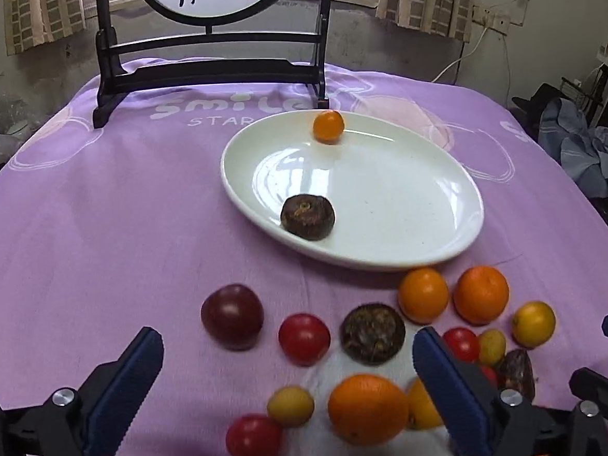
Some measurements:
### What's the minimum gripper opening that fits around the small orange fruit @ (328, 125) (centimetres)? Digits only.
3.9

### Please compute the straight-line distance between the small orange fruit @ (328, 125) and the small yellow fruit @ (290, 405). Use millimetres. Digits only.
301

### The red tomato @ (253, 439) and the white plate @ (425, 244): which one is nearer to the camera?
red tomato

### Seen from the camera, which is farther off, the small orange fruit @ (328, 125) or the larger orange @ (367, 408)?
small orange fruit

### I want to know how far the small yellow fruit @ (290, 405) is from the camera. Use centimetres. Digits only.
15.4

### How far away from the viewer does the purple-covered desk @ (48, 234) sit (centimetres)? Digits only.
24.3

